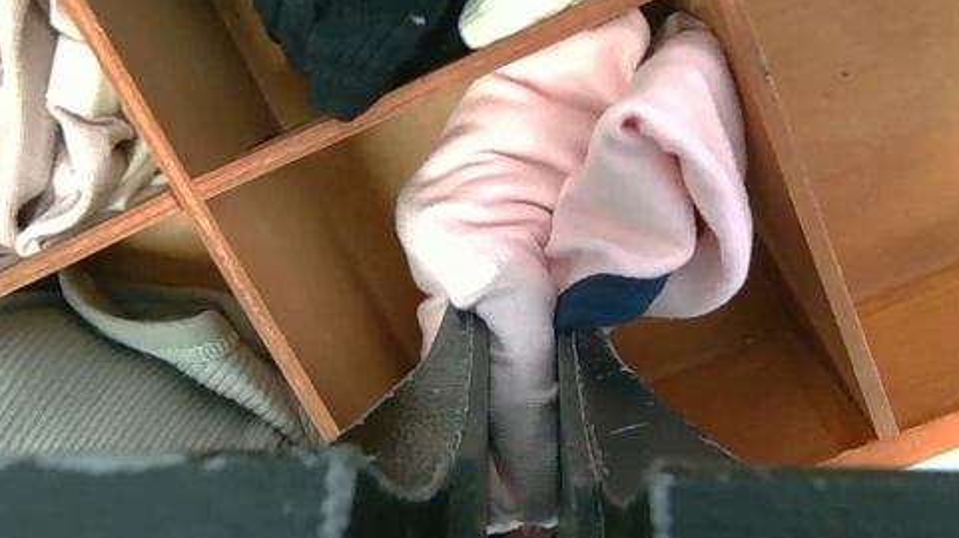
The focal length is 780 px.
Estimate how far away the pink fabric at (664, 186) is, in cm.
12.1
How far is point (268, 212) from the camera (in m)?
0.132
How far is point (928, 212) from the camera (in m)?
0.162
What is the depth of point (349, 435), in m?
0.084
